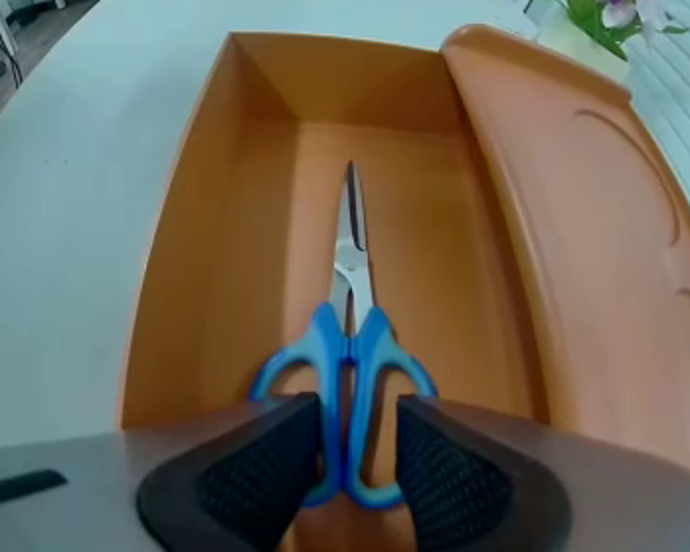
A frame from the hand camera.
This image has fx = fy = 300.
### what depth is the scissors located at (350, 345) at
Give it in centimetres. Just the number.
13.1

### distance camera the container located at (180, 285)
Give it in centimetres. Just the number.
10.5

### is the point at (410, 250) behind the point at (281, 378) depth-wise
Write 1 for yes and 0 for no.
1

### Tell me: the point at (568, 48) or the point at (275, 331), which is nearer the camera?
point at (275, 331)

### Which one is more distant from the lens: the point at (204, 26) or the point at (240, 319)?
point at (204, 26)

